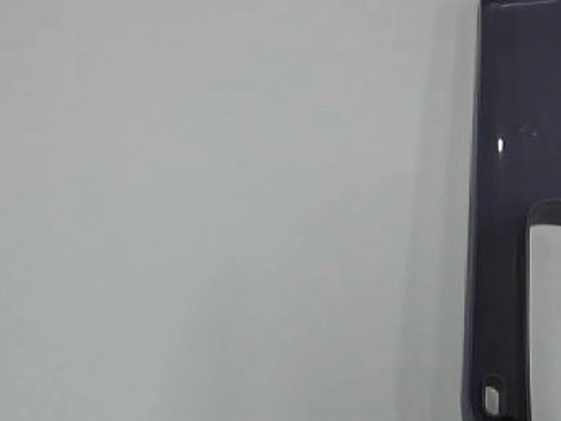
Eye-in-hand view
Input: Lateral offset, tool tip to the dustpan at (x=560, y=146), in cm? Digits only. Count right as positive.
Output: 16.4
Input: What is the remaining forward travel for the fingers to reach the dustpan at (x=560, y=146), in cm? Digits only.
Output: 37.1
